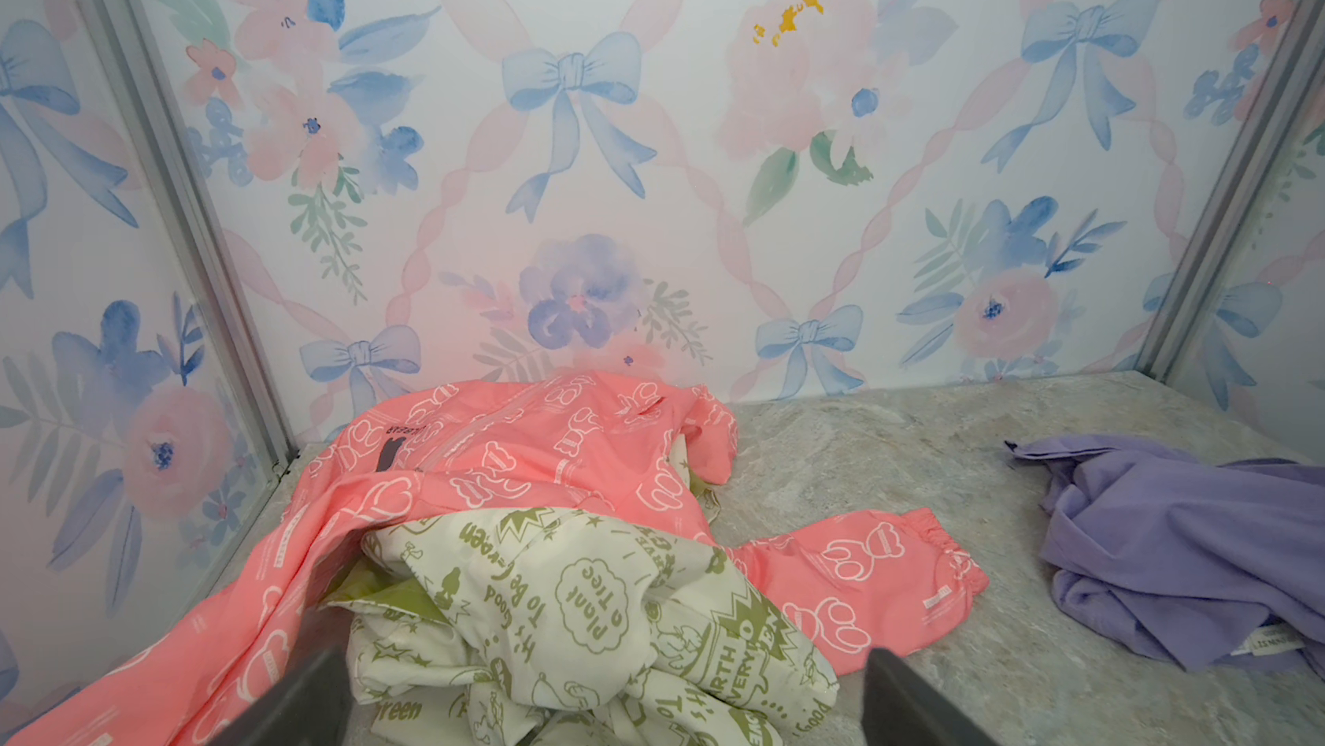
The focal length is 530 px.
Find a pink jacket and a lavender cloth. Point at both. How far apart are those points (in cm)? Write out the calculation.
Pink jacket: at (872, 580), depth ≈ 43.2 cm
Lavender cloth: at (1192, 550), depth ≈ 39.0 cm
Offset across the image ≈ 21.8 cm
Depth offset = 43.2 − 39.0 = 4.2 cm
Distance = √(offset across the image² + depth offset²) = √(21.8² + 4.2²) = 22.2 cm
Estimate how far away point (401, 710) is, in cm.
36.1
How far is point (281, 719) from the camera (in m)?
0.08
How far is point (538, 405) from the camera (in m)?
0.56
